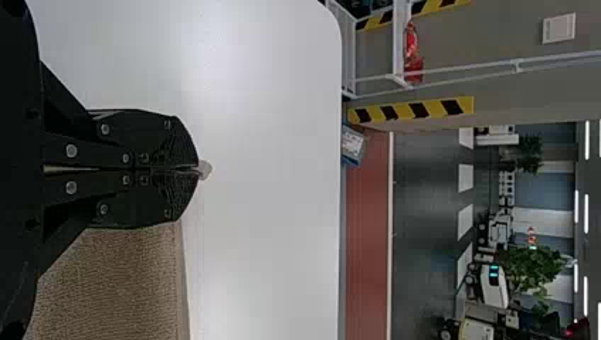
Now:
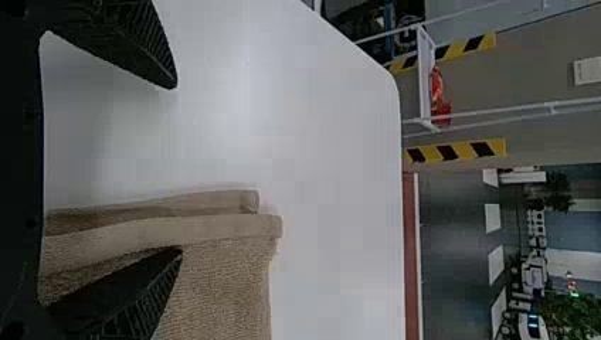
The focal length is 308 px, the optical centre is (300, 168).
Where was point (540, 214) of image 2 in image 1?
[511, 175]
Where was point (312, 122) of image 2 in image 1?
[230, 48]
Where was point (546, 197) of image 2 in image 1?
[519, 159]
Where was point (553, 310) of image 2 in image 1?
[513, 262]
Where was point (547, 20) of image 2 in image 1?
out of view
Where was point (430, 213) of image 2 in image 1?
[404, 172]
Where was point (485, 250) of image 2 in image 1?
[456, 208]
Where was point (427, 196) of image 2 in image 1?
[402, 155]
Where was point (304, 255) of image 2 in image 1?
[220, 171]
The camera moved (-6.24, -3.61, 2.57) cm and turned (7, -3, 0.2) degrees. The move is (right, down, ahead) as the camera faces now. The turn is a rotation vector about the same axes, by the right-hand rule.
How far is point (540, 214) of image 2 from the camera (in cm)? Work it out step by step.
In image 1: (511, 175)
Lens distortion: small
Without the rotation = (511, 175) rotated by (-7, 3, -0.2) degrees = (538, 213)
Disparity in x = 538 - 540 = -2 px, too small to triangulate
Depth: about 1162.2 cm
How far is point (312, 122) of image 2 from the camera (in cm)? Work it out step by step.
In image 1: (230, 48)
Lens distortion: small
Without the rotation = (230, 48) rotated by (-7, 3, -0.2) degrees = (249, 91)
Disparity in x = 249 - 312 = -63 px
Pixels from centre = 249 - 300 = -51 px
Depth = (focal length * move right - pixels from centre * move ahead) / disparity = (308 * (-6.24) - (-51) * 2.57) / (-63) = (-1921.92 - (-131.07)) / (-63) = -1790.85 / (-63) = 28.4 cm
